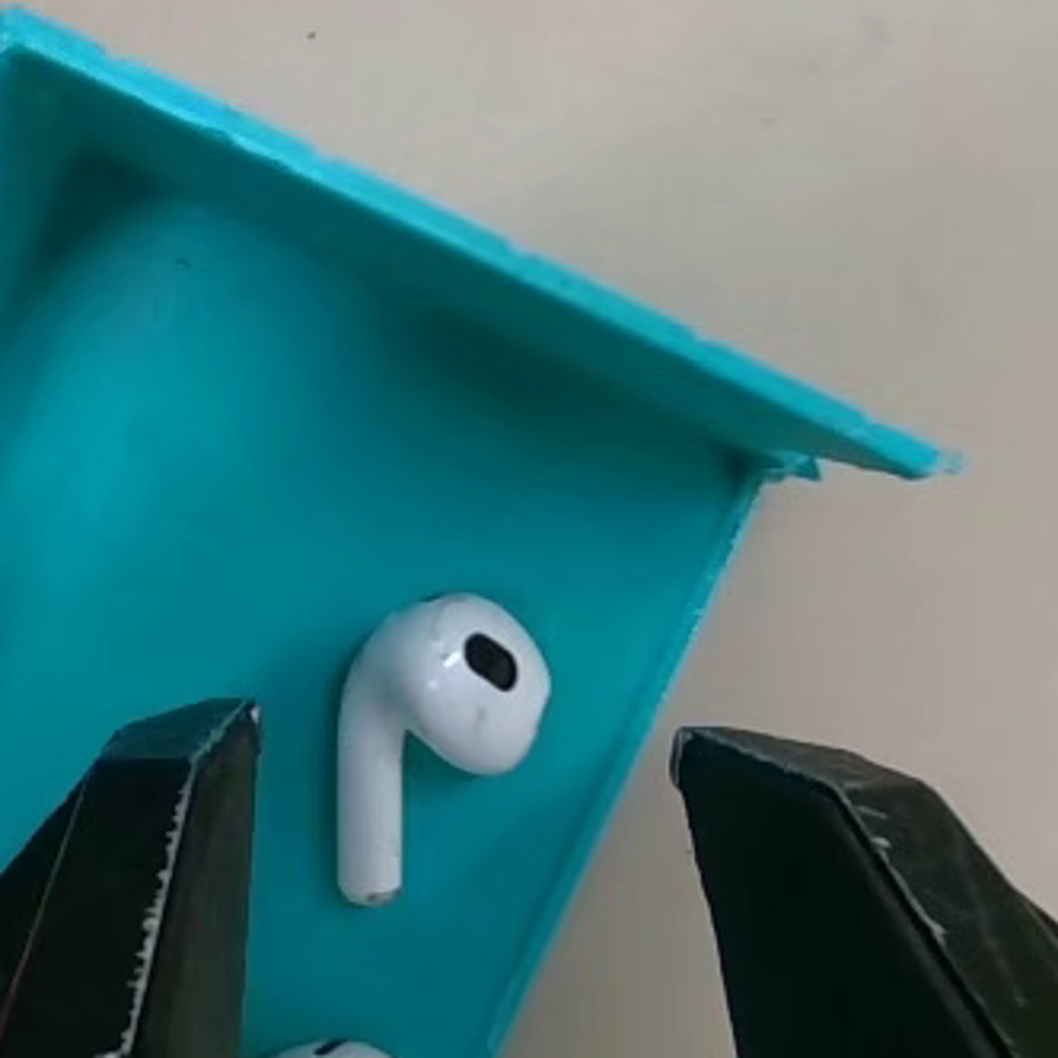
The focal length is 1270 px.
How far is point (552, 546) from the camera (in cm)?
11.6
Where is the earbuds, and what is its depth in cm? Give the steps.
Position in the image: (422, 715)
Endpoints: (336, 818), (514, 623)
Span in the image = √((514 − 336)² + (818 − 623)²) = 264 px
True span ≈ 2.4 cm
Distance from the camera = focal length × true span ÷ span in the image = 1270 × 2.4 ÷ 264 = 11.5 cm
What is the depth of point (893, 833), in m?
0.075
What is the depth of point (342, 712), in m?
0.115
